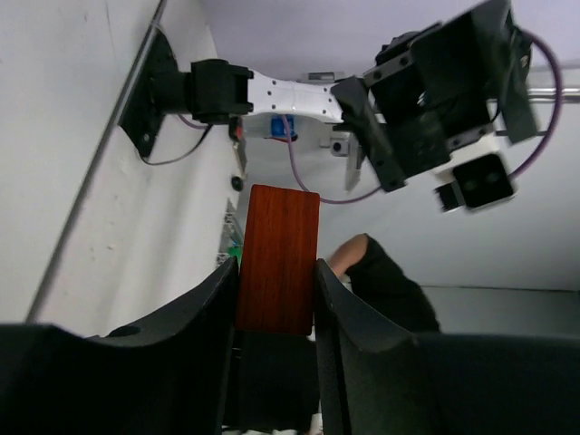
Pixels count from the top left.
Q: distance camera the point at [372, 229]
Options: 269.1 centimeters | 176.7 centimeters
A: 176.7 centimeters
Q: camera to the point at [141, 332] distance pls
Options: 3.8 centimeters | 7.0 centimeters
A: 7.0 centimeters
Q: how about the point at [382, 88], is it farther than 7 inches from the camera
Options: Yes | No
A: Yes
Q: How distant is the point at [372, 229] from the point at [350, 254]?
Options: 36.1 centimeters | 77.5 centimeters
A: 77.5 centimeters
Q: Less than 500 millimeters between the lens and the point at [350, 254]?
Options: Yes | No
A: No
